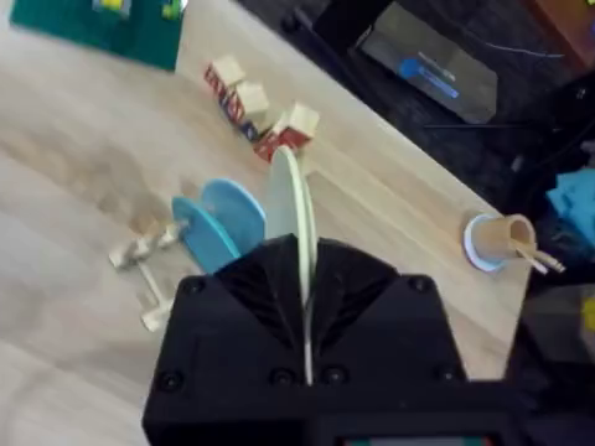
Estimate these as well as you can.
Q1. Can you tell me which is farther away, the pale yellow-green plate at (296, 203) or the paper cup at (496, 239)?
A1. the paper cup

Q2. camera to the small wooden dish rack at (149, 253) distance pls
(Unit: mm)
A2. Roughly 442 mm from the viewpoint.

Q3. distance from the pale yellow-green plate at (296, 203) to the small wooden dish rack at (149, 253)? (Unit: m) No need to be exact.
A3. It's about 0.29 m.

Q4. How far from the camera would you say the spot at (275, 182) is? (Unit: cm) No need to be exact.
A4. I'd say 22 cm.

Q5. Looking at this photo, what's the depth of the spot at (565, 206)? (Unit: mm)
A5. Approximately 1846 mm.

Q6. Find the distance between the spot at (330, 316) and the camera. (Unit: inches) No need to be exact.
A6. It's 5 in away.

